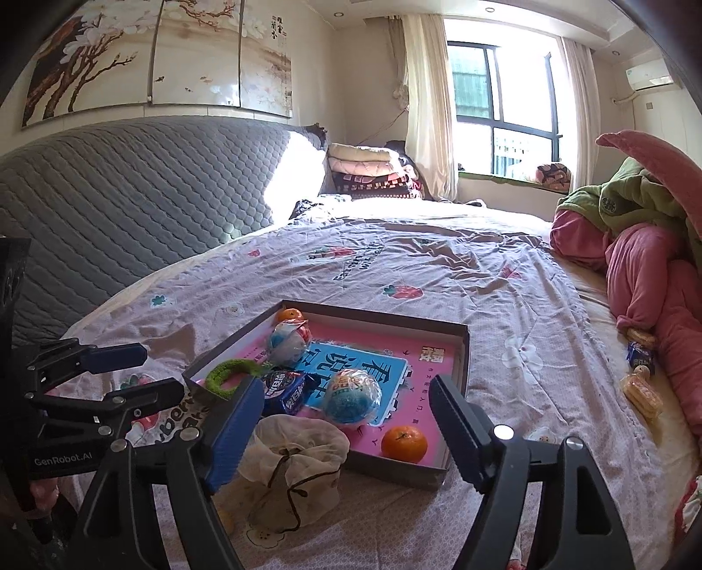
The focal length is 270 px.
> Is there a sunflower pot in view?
no
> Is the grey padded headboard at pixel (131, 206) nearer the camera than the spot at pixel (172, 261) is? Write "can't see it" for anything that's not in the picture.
yes
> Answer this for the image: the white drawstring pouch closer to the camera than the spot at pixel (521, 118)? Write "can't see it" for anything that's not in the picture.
yes
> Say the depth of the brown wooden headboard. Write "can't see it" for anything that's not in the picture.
can't see it
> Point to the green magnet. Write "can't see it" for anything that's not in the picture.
can't see it
